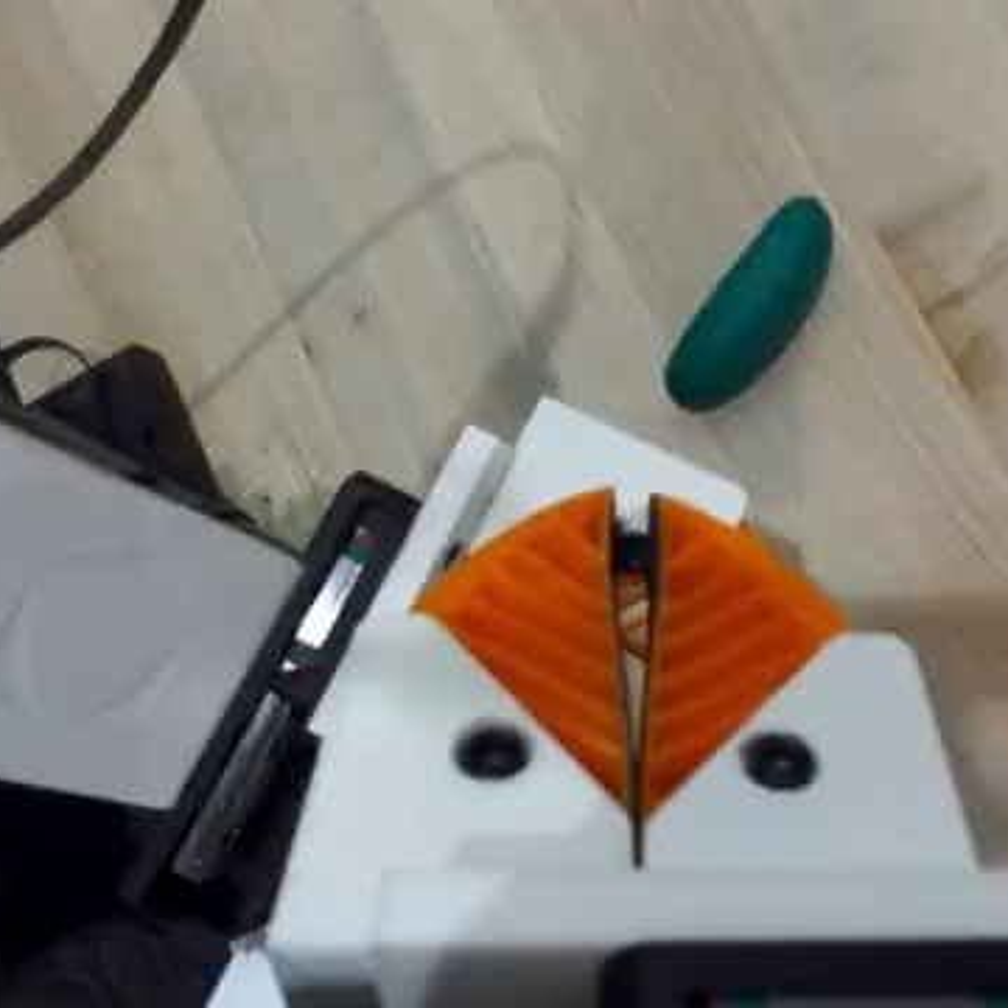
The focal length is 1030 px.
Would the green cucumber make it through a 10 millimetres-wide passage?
no
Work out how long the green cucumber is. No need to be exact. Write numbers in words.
eighty-eight millimetres
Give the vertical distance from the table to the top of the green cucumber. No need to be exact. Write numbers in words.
thirty-two millimetres
